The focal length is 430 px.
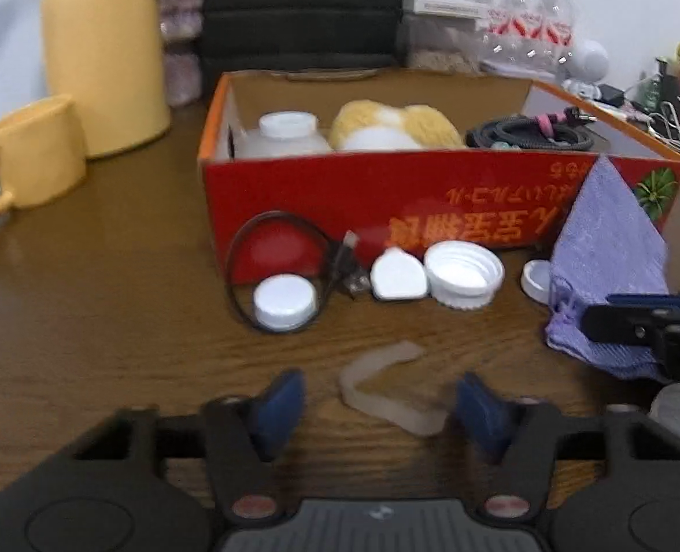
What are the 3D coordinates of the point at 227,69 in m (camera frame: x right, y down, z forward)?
(-0.154, -0.271, 0.511)

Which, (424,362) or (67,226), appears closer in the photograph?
(424,362)

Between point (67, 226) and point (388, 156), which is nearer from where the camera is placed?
point (388, 156)

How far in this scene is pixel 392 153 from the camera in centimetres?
19.1

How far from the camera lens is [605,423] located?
0.078 m

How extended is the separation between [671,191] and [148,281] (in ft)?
1.176

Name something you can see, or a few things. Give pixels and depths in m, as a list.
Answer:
- small white case [396, 276]: 0.215 m
- red cardboard box [359, 186]: 0.199 m
- purple cloth pouch [608, 261]: 0.200 m
- yellow mug [29, 157]: 0.289 m
- translucent curved strip [357, 388]: 0.175 m

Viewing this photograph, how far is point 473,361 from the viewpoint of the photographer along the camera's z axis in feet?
0.608

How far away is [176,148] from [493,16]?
464 mm

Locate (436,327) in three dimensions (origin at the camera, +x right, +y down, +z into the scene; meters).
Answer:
(0.046, 0.025, 0.203)

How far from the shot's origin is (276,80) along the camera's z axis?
36.7 cm

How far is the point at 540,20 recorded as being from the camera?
0.513 m

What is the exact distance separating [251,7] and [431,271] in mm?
452

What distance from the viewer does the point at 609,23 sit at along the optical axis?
1.848 feet

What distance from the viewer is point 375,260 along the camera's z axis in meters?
0.229

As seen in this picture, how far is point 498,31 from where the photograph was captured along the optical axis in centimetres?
52.0

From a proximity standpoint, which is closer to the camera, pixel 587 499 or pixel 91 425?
pixel 587 499

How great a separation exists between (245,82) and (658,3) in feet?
2.583
